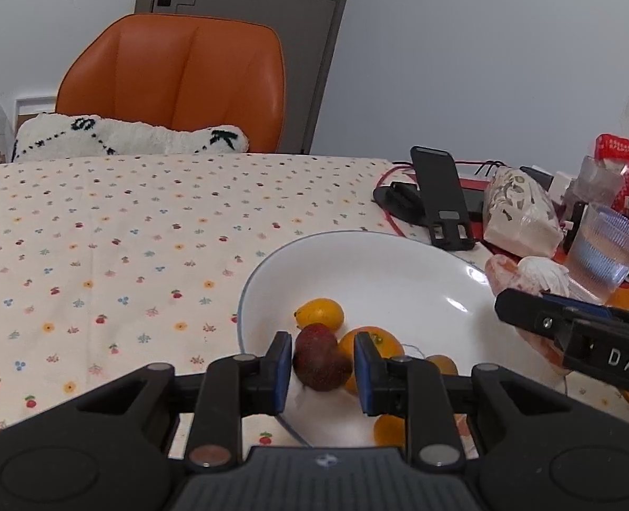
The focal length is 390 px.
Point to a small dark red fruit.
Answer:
(321, 359)

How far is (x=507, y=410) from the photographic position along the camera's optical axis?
71 millimetres

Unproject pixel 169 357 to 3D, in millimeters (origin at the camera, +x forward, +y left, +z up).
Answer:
(212, 84, -59)

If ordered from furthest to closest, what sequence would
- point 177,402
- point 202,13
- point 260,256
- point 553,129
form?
point 202,13 → point 553,129 → point 260,256 → point 177,402

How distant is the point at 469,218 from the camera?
0.45 meters

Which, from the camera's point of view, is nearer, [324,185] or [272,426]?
[272,426]

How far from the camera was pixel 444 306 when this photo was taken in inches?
11.13

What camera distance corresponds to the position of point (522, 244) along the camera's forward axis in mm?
393

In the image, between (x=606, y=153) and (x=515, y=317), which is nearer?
(x=515, y=317)

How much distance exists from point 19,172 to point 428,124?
1.12 meters

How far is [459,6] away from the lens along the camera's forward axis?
947 mm

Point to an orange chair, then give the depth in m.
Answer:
[176, 75], 0.688 m

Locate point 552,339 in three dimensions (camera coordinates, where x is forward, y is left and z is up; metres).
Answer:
(0.155, -0.110, -0.040)

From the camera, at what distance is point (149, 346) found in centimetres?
21.5

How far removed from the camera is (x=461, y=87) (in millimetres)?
1011

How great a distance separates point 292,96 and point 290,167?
137.7 cm

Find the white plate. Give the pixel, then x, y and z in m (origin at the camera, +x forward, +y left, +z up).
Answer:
[382,270], at (0.290, -0.050, -0.011)

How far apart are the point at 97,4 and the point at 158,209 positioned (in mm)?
1400

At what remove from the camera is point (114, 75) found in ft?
2.13

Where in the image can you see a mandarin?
[379, 340]

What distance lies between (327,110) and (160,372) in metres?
1.76

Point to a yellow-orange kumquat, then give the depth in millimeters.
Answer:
(320, 313), 232 millimeters
